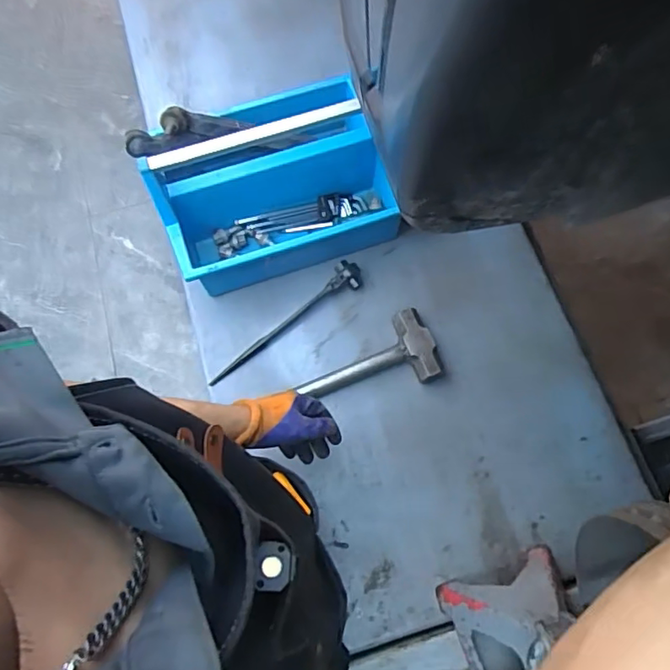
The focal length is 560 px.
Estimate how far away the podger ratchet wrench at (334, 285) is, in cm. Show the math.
Opposite edges: (215, 385), (350, 262)
Actual span across the view: about 29.5 cm
Span in the image = sqrt((350 - 215)^2 + (385 - 262)^2) = 183 px
Distance from the camera = focal length * actual span / span in the image = 560 * 29.5 / 183 = 90.3 cm
